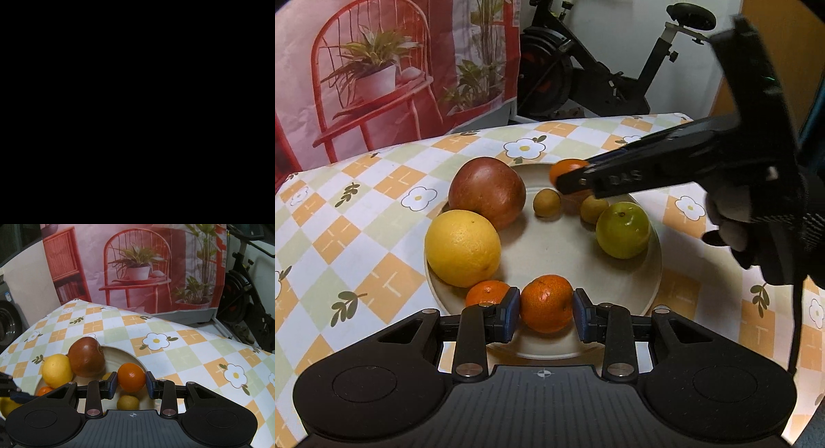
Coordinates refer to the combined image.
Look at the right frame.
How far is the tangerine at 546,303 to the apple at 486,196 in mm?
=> 94 millimeters
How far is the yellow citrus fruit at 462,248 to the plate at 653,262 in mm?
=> 149 millimeters
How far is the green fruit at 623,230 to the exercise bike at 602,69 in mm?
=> 968 millimeters
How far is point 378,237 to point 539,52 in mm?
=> 1185 millimeters
